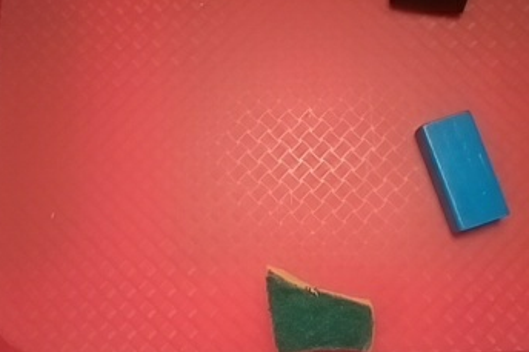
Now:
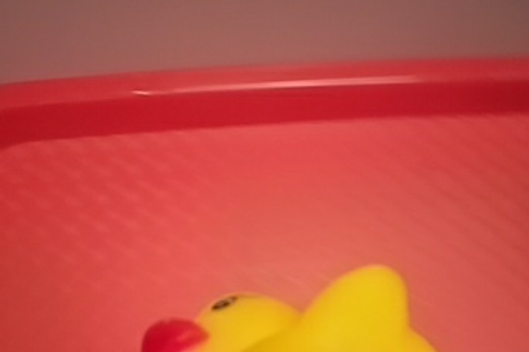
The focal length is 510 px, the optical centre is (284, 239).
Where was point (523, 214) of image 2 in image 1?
out of view
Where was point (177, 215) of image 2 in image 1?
out of view
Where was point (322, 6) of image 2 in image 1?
out of view
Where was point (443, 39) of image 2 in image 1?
out of view
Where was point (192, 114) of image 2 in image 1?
out of view
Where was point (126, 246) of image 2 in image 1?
out of view
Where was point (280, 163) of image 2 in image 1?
out of view
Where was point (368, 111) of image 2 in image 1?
out of view
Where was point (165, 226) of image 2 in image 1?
out of view
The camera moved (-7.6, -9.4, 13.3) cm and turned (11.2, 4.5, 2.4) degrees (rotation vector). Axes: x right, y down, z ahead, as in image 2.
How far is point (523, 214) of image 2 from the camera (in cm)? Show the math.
Same point in image 1: out of view, so can't triangulate
Depth by eye ≈ 20.9 cm
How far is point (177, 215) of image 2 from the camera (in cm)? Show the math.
Same point in image 1: out of view, so can't triangulate
Depth by eye ≈ 20.5 cm
